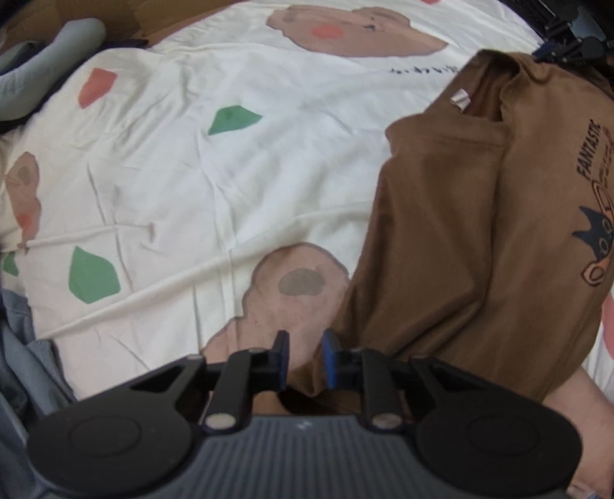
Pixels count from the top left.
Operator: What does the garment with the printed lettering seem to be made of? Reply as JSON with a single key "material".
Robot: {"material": "fabric"}
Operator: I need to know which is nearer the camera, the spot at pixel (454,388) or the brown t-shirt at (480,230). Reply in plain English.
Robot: Going with the spot at pixel (454,388).
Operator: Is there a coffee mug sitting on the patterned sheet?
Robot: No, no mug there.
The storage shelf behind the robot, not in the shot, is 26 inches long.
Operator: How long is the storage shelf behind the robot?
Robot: The storage shelf is 26 inches long.
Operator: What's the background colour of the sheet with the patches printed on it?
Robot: White
